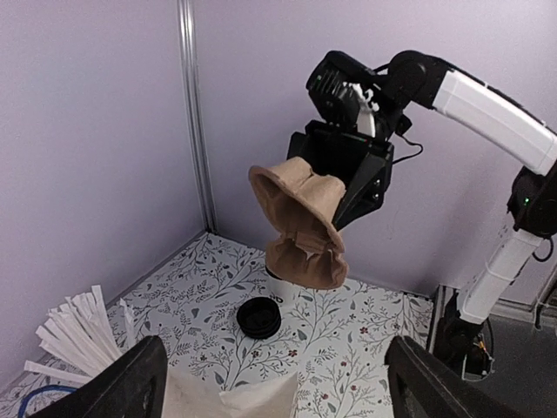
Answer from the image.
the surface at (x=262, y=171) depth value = 10 in
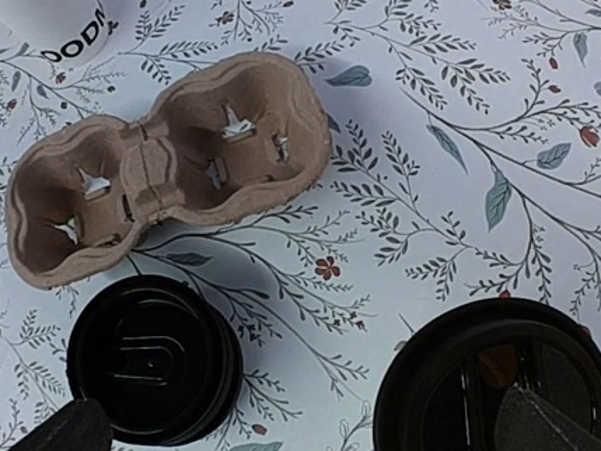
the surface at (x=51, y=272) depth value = 10 in
